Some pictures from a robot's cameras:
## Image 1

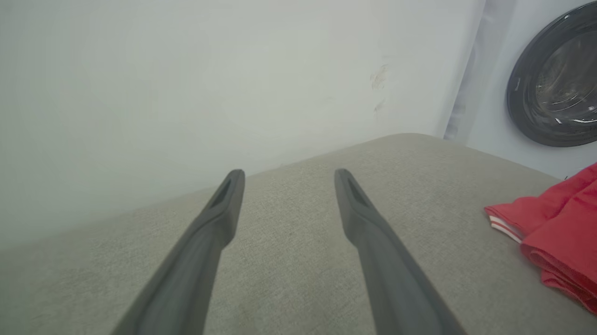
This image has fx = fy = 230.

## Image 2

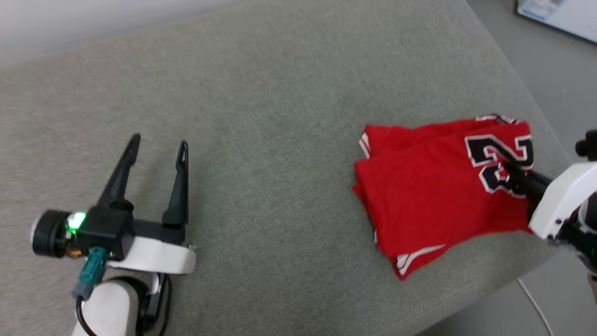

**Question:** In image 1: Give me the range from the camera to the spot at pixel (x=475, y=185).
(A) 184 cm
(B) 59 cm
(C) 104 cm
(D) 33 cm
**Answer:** (D) 33 cm

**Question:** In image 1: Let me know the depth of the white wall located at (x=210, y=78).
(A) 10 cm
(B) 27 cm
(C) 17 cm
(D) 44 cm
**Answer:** (D) 44 cm

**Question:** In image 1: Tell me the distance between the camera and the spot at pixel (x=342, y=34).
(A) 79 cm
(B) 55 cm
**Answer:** (B) 55 cm

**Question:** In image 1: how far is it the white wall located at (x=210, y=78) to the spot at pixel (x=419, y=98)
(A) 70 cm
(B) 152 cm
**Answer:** (A) 70 cm

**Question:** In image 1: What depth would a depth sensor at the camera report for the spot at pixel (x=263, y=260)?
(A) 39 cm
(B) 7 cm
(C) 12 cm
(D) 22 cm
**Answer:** (D) 22 cm

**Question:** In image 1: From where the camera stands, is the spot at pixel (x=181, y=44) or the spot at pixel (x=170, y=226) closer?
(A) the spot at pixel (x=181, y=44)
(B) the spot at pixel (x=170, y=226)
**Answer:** (B) the spot at pixel (x=170, y=226)

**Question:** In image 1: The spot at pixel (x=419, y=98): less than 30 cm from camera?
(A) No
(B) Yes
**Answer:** (A) No

